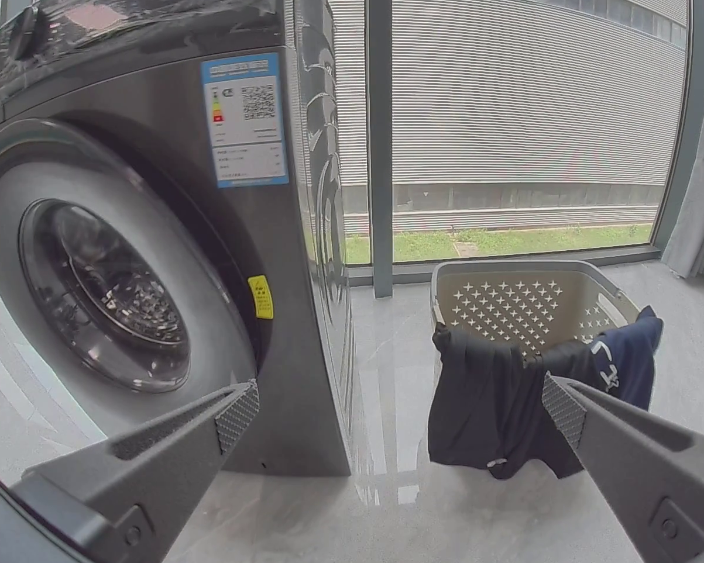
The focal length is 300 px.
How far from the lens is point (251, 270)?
30.8 cm

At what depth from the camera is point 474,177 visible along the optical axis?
1018 millimetres

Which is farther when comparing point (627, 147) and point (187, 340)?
point (627, 147)

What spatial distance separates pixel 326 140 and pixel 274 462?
0.577 metres

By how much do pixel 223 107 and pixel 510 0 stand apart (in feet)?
3.547

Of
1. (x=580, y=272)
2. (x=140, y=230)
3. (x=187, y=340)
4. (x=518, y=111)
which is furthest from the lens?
(x=518, y=111)

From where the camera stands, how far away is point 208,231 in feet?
0.900

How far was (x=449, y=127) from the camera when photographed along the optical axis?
0.921 meters

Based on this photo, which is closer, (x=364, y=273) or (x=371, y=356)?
(x=371, y=356)

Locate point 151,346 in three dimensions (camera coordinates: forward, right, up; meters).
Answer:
(0.481, -0.343, -0.120)

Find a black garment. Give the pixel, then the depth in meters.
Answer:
(469, 399), 0.404 meters

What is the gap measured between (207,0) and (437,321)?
1.603 feet

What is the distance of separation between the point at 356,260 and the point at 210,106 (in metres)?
0.973

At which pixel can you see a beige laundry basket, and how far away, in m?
[522, 301], 0.629 m

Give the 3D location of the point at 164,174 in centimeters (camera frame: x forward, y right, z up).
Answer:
(25.2, -17.8, 9.3)

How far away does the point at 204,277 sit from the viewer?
0.263 meters

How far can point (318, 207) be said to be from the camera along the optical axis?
0.345 m

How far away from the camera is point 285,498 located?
560 mm

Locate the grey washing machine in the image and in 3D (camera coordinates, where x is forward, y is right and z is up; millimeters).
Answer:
(161, 185), at (239, -170, 79)

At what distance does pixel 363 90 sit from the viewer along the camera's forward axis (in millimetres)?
806

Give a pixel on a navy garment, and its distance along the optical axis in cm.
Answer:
(627, 353), 35.7 cm
